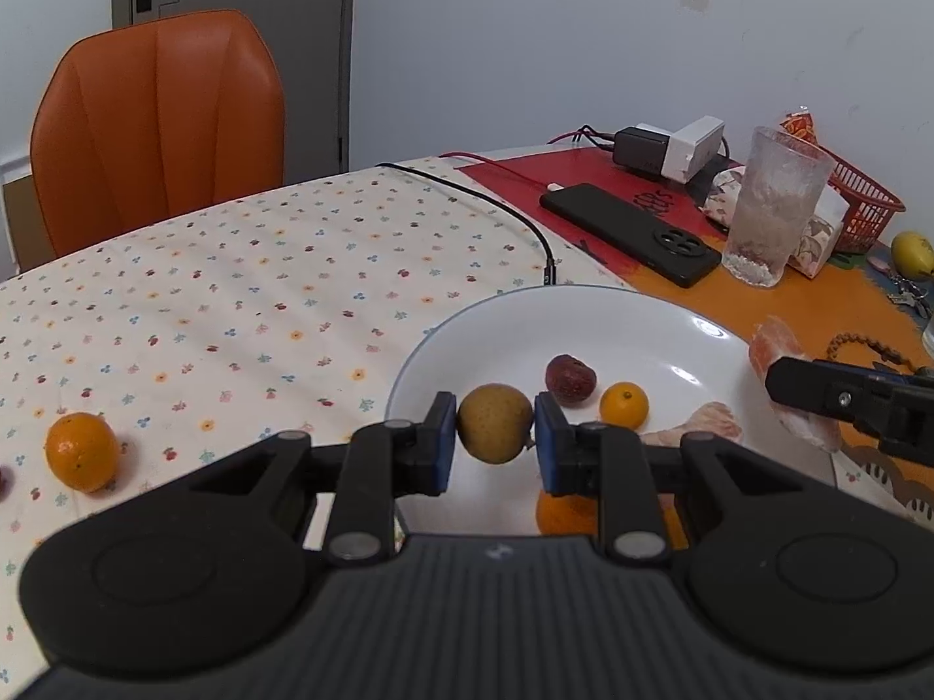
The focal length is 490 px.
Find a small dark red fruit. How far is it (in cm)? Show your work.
Pixel: (570, 381)
Endpoints: (550, 360), (587, 397)
Apparent size = sqrt((587 - 550)^2 + (397 - 360)^2) = 52 px
Physical size: about 2.7 cm
Depth = focal length * physical size / apparent size = 490 * 2.7 / 52 = 25.4 cm
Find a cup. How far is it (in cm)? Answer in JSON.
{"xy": [789, 171], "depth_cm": 32.3}
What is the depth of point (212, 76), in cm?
67.7
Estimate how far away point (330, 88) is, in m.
1.71
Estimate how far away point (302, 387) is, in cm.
24.0
